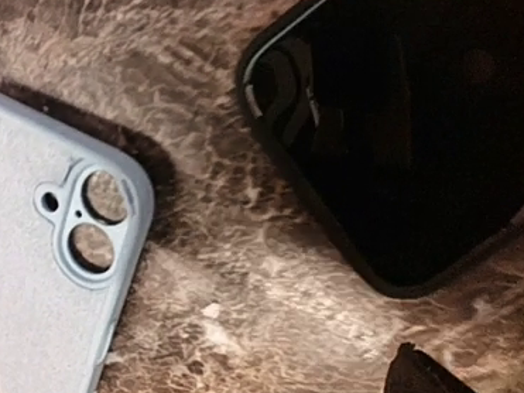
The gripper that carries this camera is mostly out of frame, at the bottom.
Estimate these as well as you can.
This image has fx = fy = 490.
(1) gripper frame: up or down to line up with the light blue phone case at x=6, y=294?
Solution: Down.
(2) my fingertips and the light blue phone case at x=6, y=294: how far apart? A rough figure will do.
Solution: 9 cm.
